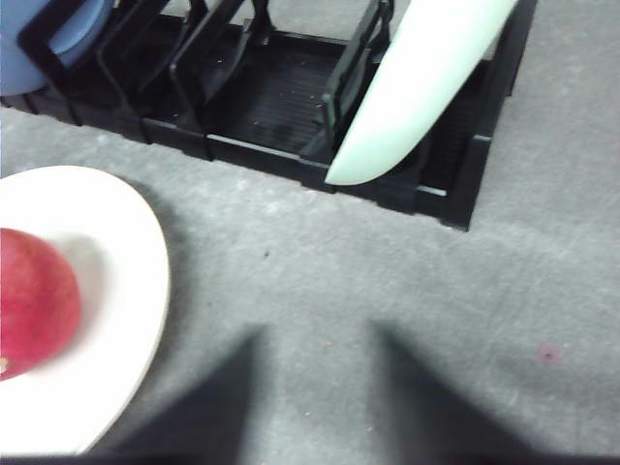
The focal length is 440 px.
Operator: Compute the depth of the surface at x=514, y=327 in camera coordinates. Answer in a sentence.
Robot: The camera is separated from the surface at x=514, y=327 by 22.2 cm.
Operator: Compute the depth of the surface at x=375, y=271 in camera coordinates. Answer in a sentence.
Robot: The camera is separated from the surface at x=375, y=271 by 24.8 cm.
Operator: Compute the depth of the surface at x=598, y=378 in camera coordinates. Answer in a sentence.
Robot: The camera is separated from the surface at x=598, y=378 by 20.5 cm.
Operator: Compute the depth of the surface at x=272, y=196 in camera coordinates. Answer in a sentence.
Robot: The camera is separated from the surface at x=272, y=196 by 28.4 cm.
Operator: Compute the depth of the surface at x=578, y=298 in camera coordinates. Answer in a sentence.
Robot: The camera is separated from the surface at x=578, y=298 by 22.3 cm.
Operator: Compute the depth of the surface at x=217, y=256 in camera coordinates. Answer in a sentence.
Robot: The camera is separated from the surface at x=217, y=256 by 27.0 cm.
